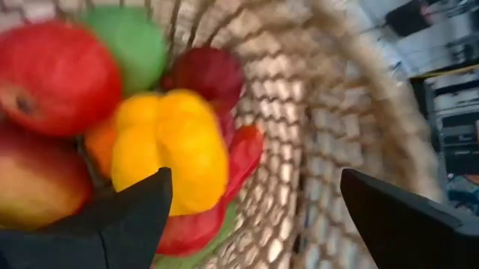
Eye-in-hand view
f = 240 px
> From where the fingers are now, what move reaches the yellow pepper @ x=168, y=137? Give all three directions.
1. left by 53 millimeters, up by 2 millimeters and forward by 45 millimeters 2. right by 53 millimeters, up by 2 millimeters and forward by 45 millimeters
1
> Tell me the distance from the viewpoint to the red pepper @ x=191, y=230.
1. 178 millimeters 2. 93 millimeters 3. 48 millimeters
1
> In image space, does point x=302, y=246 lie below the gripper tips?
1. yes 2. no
1
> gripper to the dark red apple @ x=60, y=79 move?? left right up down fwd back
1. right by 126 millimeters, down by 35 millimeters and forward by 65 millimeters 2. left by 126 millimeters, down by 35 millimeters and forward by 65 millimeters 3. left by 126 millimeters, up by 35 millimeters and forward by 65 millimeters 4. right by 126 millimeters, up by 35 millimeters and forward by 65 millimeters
3
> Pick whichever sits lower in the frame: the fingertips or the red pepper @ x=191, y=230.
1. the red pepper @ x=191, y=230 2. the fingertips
1
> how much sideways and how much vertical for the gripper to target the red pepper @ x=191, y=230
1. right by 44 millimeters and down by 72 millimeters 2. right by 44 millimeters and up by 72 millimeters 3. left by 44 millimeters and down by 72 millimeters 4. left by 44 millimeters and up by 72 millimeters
3
